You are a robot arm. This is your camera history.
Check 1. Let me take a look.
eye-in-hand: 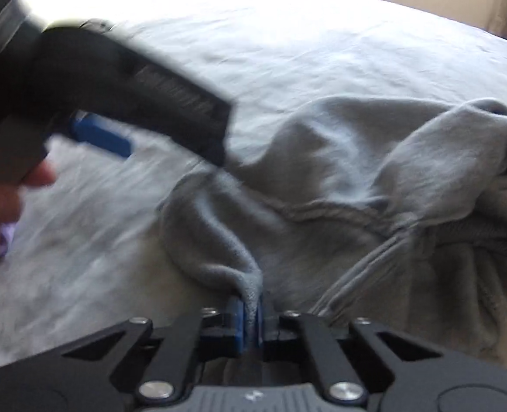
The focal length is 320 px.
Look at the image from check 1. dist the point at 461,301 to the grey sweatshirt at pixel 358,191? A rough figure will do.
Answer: 0.08 m.
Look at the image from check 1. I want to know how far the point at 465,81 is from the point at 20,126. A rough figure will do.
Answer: 0.60 m.
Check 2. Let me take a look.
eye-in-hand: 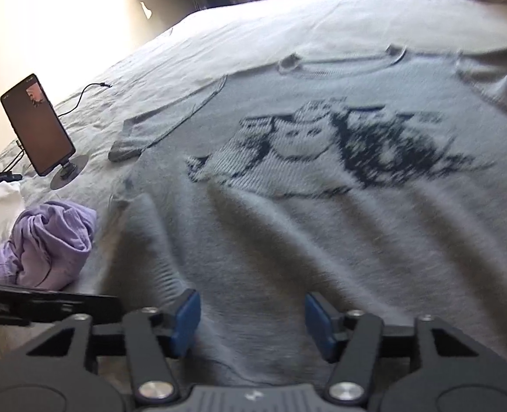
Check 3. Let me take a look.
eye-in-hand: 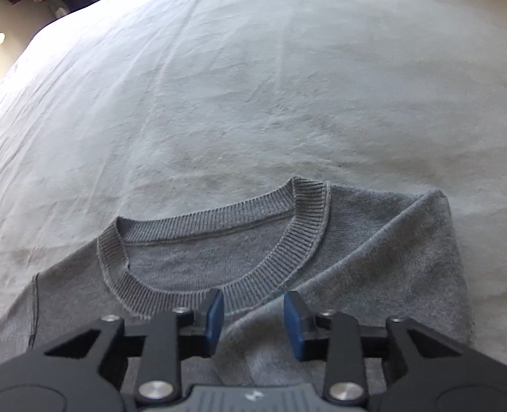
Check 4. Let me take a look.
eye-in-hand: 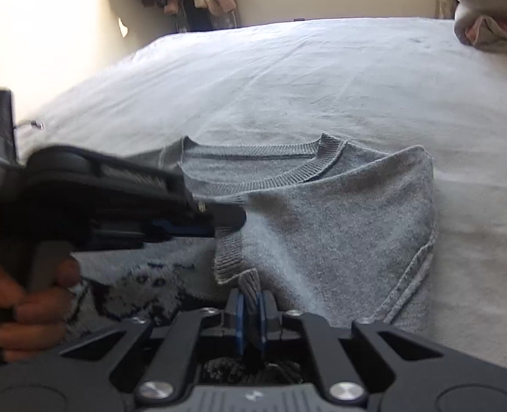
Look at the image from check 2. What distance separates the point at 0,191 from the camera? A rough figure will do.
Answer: 0.42 m.
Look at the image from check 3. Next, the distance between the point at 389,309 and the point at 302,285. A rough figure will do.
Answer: 0.06 m.
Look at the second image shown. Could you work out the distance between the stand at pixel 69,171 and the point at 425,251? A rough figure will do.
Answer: 0.54 m.
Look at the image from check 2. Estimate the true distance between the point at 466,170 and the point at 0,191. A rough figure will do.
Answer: 0.62 m.
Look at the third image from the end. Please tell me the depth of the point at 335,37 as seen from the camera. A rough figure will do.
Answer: 0.58 m.
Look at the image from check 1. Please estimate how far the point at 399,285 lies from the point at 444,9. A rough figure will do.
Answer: 2.48 m.
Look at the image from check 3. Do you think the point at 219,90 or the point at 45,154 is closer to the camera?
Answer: The point at 219,90.
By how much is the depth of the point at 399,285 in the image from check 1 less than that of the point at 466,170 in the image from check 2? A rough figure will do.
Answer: 0.08 m.
